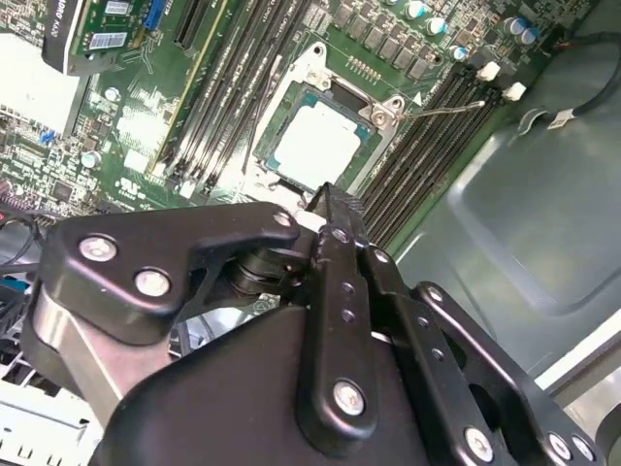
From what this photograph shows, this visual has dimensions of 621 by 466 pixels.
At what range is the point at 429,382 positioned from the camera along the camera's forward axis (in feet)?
0.26

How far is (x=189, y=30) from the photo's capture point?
0.21 metres

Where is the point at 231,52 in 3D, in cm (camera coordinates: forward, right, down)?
(21.9, -4.4, -10.1)

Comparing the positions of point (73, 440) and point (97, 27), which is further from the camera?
point (73, 440)

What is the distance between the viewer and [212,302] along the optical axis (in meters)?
0.11

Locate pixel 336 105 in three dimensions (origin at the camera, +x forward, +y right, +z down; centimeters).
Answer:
(23.2, 1.6, -7.5)

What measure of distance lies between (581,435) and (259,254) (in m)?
0.09

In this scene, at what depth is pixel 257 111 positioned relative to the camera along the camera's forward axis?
23.4 cm

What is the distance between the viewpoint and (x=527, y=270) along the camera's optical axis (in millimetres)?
175

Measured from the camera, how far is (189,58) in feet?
0.73

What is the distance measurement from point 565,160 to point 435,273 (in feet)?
0.30

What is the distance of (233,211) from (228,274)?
0.02 meters

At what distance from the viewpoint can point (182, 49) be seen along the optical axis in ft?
0.71

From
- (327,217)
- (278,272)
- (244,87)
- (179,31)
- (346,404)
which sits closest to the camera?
(346,404)

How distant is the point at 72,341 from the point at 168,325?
0.02m

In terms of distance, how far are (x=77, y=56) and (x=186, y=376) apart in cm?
16.3

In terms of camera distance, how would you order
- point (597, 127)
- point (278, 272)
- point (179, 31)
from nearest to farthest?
point (278, 272), point (597, 127), point (179, 31)

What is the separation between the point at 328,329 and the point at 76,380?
0.155ft

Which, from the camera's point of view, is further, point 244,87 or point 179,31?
point 244,87

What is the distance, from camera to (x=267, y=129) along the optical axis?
239mm

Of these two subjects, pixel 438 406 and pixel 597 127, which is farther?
pixel 597 127

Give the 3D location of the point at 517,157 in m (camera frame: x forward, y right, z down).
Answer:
(0.220, 0.120, -0.042)

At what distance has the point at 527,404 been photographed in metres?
0.09
